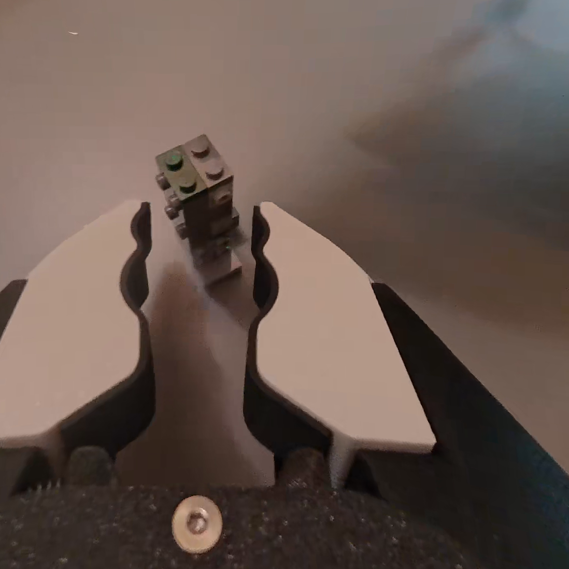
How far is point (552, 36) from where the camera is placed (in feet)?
0.707

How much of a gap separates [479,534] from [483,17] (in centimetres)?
23.6

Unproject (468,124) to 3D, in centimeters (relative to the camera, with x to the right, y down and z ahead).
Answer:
(7.7, -7.2, 19.4)

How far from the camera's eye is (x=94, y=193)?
0.162 metres

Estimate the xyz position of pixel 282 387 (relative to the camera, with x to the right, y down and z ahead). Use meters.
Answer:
(-0.001, 0.017, 0.073)

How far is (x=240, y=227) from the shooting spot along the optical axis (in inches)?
6.56

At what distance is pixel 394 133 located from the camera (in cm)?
18.9

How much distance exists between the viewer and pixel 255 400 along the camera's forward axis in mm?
76

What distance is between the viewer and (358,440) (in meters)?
0.069

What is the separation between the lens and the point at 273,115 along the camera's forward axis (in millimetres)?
184

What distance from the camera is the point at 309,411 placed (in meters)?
0.071

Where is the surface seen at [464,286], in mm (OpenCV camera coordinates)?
(63, -1, 171)

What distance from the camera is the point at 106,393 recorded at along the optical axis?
66 mm
